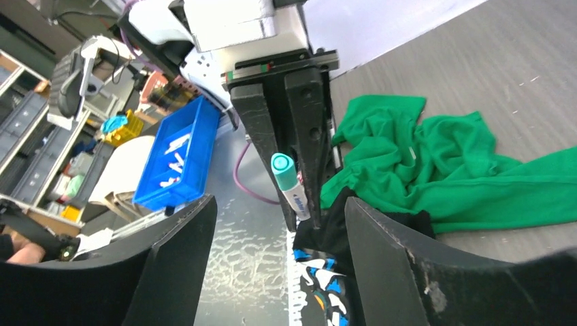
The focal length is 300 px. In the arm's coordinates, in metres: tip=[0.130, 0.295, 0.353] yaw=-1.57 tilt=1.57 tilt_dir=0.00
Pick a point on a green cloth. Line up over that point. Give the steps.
Green cloth: pixel (480, 190)
Spot straight below the gripper: (419, 324)
Offset right in the image ≈ 0.124 m
Offset up in the image ≈ 0.136 m
Image right, in the arm's axes = (cos(yaw), sin(yaw)) = (cos(-1.57), sin(-1.57)) = (0.001, -1.000)
Image up, in the arm's axes = (-sin(yaw), cos(yaw)) = (1.000, 0.001)
Move = offset right × image right + offset up × image up = 0.124 × (0.001, -1.000) + 0.136 × (1.000, 0.001) = (0.136, -0.124) m
Target = tip + move = (0.130, 0.295) + (0.136, -0.124) = (0.266, 0.171) m
Length of the move = √(0.136² + (-0.124)²) = 0.184 m
Lined up before moving (within 0.02 m)? 0.184 ≥ 0.02, so no
